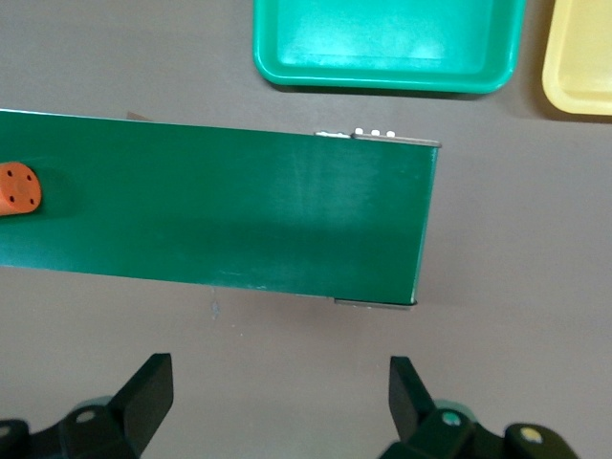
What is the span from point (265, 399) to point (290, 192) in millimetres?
281

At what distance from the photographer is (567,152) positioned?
387 mm

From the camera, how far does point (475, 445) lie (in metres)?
0.098

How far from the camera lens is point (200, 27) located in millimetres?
376

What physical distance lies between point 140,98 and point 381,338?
0.383 m

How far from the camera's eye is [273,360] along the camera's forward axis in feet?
1.483

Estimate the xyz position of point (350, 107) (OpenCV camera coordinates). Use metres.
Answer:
(0.044, -0.129, 0.387)

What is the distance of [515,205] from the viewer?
0.401 metres

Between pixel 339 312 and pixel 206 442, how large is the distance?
0.255m

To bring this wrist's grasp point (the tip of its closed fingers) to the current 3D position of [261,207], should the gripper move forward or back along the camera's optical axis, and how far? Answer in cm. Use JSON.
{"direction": "forward", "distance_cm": 17.6}

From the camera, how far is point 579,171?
0.390m

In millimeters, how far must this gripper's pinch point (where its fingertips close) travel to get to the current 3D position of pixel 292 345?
294

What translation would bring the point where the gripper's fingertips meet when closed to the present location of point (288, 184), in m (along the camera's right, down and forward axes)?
(-0.007, -0.102, 0.171)

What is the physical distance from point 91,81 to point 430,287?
17.18 inches

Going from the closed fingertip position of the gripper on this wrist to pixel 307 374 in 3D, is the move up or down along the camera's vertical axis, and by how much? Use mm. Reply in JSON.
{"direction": "down", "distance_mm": 117}

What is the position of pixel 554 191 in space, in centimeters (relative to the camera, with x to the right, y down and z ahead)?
(26.5, -4.3, 39.6)

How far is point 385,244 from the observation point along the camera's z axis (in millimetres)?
344

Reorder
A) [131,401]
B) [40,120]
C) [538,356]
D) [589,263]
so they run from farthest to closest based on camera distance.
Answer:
1. [538,356]
2. [589,263]
3. [40,120]
4. [131,401]

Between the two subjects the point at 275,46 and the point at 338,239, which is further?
the point at 275,46

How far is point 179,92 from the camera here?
39.1 centimetres

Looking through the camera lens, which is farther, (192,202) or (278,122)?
(278,122)

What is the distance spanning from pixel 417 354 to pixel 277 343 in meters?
0.169

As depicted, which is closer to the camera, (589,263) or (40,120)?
(40,120)

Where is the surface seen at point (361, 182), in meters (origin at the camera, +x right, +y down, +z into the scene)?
(0.048, -0.044, 0.333)

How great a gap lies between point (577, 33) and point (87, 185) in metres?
0.495

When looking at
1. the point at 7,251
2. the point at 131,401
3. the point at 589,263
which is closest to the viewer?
the point at 131,401

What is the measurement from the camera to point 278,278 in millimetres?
352
